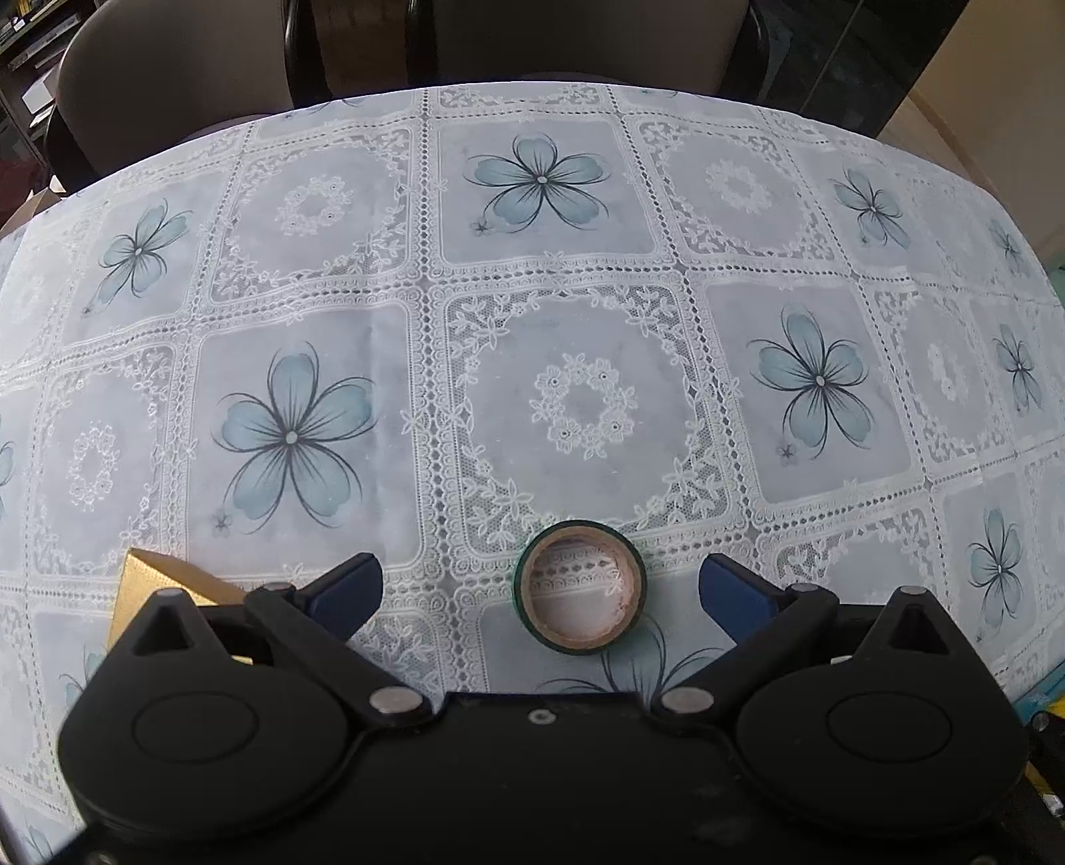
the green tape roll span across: 5 cm
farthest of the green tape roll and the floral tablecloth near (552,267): the floral tablecloth
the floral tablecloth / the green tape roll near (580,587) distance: 14 cm
